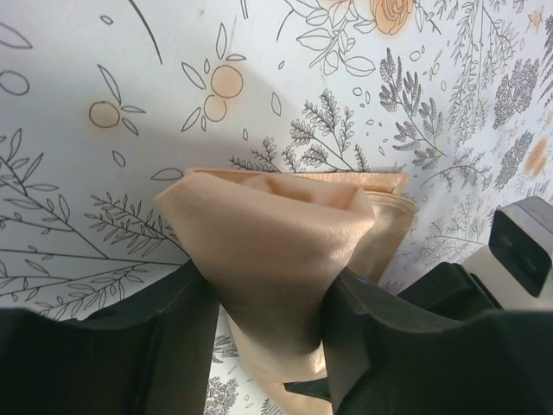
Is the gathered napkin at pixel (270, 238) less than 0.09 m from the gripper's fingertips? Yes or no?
yes
